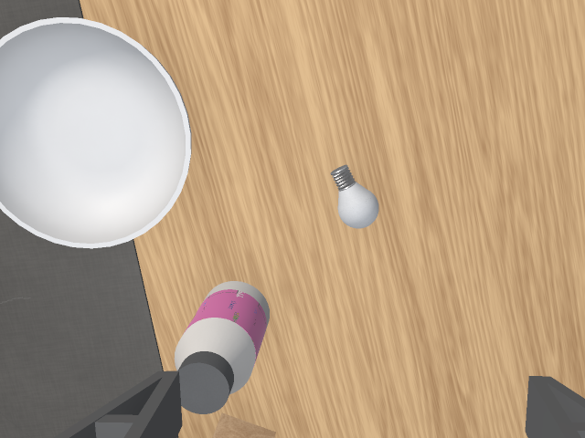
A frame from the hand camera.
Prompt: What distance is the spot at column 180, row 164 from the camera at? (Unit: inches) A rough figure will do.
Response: The distance from the camera to the spot at column 180, row 164 is 15 in.

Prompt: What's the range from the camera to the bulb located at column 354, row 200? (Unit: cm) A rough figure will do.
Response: The camera is separated from the bulb located at column 354, row 200 by 38 cm.

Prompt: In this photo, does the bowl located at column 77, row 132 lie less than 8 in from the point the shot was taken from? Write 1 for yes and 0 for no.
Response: 0

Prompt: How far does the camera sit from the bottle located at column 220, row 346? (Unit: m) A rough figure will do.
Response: The distance between the lens and the bottle located at column 220, row 346 is 0.35 m.

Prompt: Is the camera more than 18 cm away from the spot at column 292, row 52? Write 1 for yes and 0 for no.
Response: 1

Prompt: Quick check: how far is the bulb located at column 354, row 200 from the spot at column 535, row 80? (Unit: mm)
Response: distance from the bulb located at column 354, row 200 to the spot at column 535, row 80 is roughly 127 mm

